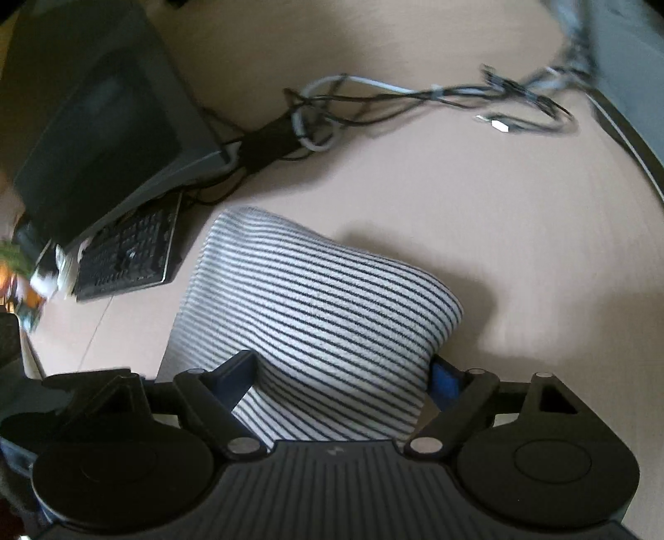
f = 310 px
Estimate the camera's range to the spot at pixel [461, 284].
A. 24 millimetres
B. 184 millimetres
C. 47 millimetres
D. 93 millimetres
B. 184 millimetres
How much distance lies between the spot at pixel [374, 124] and the spot at pixel [381, 502], point to point?
A. 1047 millimetres
B. 241 millimetres
C. 393 millimetres
D. 641 millimetres
C. 393 millimetres
Say the depth of the spot at pixel [381, 502].
A. 175 millimetres
B. 355 millimetres
C. 86 millimetres
D. 43 millimetres
D. 43 millimetres
What's the distance from my viewpoint to the spot at pixel [291, 408]?
A. 216 millimetres
B. 128 millimetres
B. 128 millimetres
Is the spot at pixel [335, 79] out past 700 millimetres from the camera?
A. Yes
B. No
B. No
Estimate the distance from the camera to the spot at pixel [222, 40].
A. 329 millimetres
B. 1497 millimetres
C. 903 millimetres
D. 545 millimetres
A. 329 millimetres
From where the camera stands, is the spot at pixel [383, 196] or the spot at pixel [374, 124] closer?
A. the spot at pixel [374, 124]
B. the spot at pixel [383, 196]
B. the spot at pixel [383, 196]
Tell me how far it is between the spot at pixel [222, 40] and the spot at pixel [383, 196].
A. 154 millimetres
B. 332 millimetres
C. 717 millimetres
D. 71 millimetres
B. 332 millimetres
